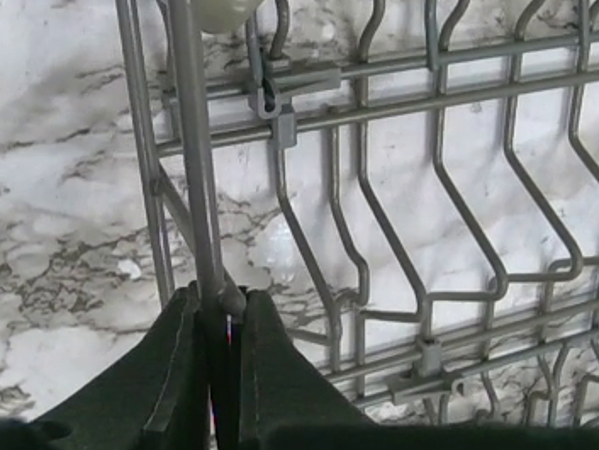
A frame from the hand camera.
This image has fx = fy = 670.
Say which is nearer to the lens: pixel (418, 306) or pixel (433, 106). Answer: Pixel (433, 106)
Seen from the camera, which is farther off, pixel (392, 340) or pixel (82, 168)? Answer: Pixel (392, 340)
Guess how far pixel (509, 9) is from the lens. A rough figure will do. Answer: 22cm
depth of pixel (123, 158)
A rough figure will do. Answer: 19cm
